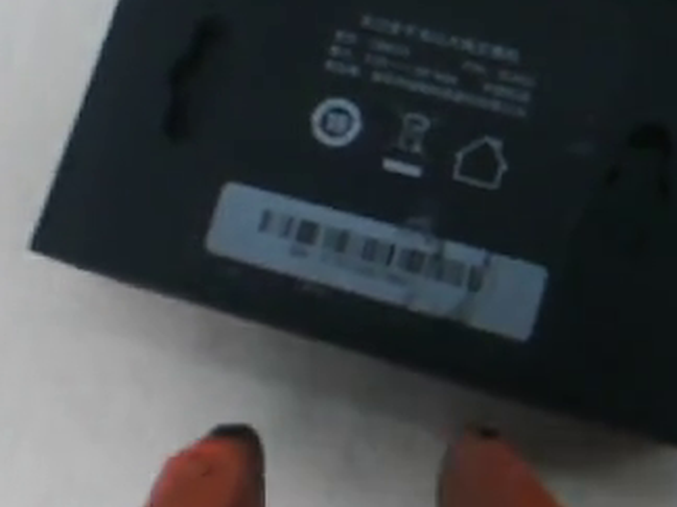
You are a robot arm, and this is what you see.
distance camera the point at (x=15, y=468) About 14.4 centimetres
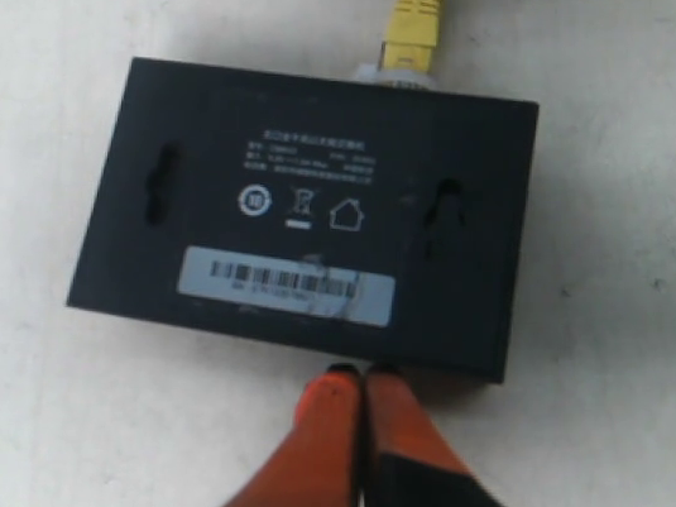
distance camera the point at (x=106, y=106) About 15.2 centimetres
